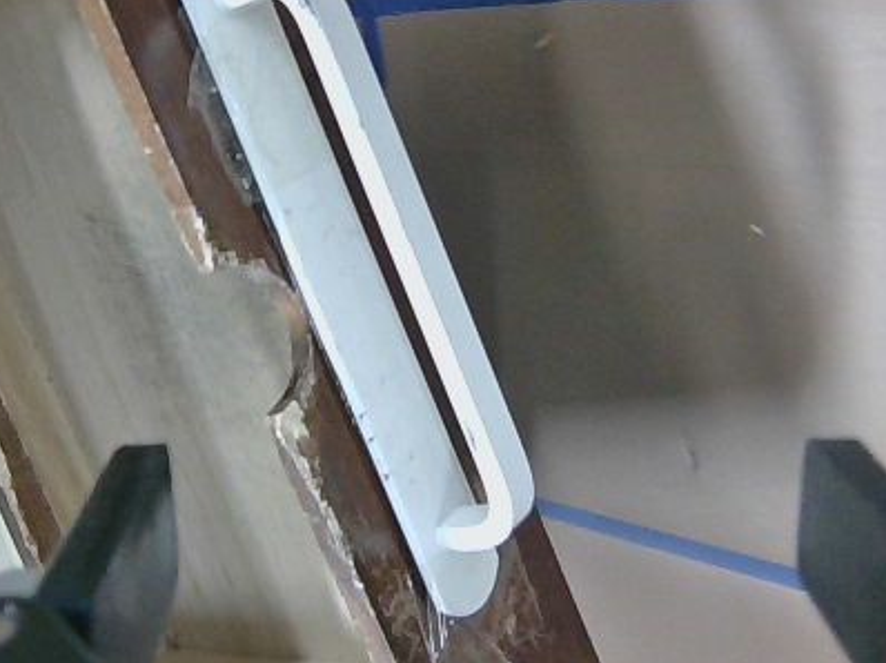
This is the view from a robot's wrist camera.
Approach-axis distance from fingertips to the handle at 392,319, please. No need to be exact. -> 11 centimetres forward.
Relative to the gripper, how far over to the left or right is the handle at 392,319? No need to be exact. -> It's 2 centimetres to the left.
